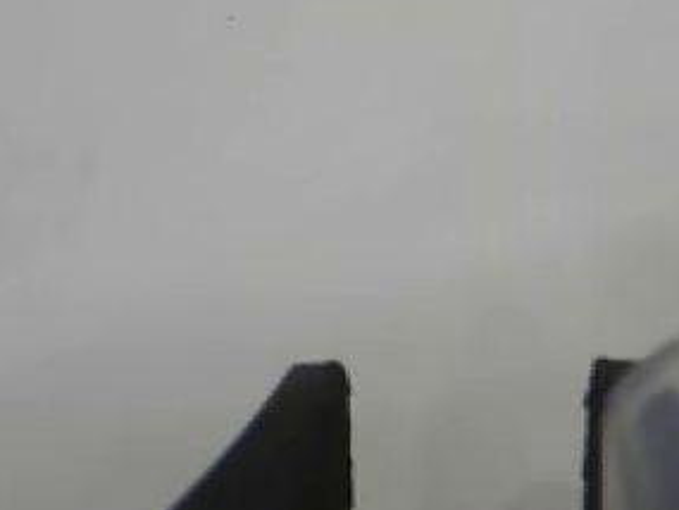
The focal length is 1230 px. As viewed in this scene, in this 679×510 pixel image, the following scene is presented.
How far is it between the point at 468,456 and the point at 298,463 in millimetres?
87

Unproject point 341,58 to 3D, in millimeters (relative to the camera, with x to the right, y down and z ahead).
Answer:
(0, -40, 247)

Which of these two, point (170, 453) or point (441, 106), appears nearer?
point (170, 453)

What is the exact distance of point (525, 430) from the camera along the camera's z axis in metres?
0.182

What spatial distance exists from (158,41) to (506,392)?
0.117 m

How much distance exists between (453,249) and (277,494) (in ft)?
0.386

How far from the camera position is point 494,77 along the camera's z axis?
0.235 metres

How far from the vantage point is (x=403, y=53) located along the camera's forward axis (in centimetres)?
24.4

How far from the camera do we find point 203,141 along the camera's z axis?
23.9cm

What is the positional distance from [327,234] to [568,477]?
64 millimetres

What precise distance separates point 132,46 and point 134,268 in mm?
63

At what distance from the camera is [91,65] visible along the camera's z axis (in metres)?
0.261

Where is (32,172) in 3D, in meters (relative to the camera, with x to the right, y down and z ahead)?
(-0.058, -0.016, 0.242)

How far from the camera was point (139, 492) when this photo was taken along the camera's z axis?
0.191 metres

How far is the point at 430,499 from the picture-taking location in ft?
0.586

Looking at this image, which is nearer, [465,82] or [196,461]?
[196,461]

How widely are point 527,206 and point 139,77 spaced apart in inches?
3.52

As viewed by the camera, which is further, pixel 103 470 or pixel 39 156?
pixel 39 156

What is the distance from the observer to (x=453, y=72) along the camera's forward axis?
0.779 ft

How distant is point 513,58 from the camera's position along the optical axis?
0.237 metres

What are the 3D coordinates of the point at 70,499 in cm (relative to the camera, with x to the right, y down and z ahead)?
(-4.0, 3.6, 19.2)
